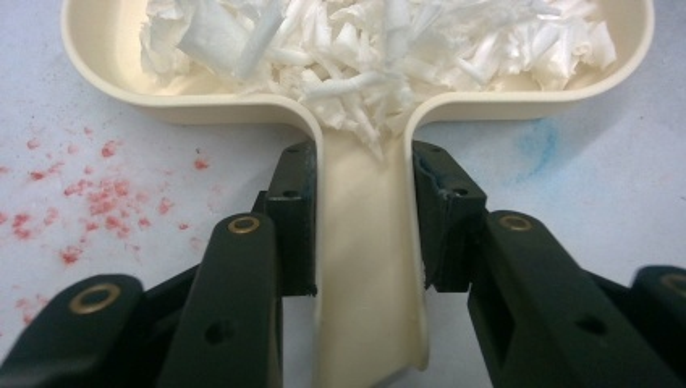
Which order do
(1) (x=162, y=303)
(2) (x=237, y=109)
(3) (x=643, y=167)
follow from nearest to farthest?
1. (1) (x=162, y=303)
2. (2) (x=237, y=109)
3. (3) (x=643, y=167)

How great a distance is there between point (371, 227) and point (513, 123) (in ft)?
0.204

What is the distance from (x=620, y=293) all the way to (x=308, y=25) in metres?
0.094

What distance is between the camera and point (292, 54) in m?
0.096

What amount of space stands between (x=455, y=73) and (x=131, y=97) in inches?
3.52

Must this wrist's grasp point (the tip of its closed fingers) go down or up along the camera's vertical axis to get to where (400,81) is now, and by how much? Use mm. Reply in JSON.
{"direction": "up", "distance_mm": 27}

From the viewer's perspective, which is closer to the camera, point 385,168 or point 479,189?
point 479,189

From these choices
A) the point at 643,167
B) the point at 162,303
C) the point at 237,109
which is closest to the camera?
the point at 162,303

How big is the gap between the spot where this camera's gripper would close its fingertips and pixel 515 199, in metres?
0.052

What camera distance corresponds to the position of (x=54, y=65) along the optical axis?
0.125m

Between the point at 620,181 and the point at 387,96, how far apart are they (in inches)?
3.31

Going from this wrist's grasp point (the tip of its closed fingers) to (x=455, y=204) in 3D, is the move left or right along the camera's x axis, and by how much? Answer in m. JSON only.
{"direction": "right", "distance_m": 0.019}

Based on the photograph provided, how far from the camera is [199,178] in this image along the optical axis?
0.384 feet

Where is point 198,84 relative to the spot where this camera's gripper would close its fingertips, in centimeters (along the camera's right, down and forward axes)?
(-5.0, -2.9, 0.1)

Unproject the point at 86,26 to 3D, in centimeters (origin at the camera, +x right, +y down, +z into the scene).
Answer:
(-7.6, -5.0, 10.3)

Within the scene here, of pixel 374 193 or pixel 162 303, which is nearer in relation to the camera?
pixel 162 303

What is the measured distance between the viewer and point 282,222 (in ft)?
0.245

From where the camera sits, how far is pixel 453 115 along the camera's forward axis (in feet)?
0.338

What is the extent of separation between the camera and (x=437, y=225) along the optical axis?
78 mm

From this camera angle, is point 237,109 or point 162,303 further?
point 237,109

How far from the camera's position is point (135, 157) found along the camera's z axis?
11.9 cm

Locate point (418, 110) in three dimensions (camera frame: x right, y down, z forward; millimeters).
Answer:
(20, -23, 95)

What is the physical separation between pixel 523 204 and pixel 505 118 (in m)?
0.028

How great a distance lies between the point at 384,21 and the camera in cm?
9.4

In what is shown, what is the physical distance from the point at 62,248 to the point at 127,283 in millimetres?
79

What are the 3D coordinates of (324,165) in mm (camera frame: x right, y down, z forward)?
(-5, -8, 97)

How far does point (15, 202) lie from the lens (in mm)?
116
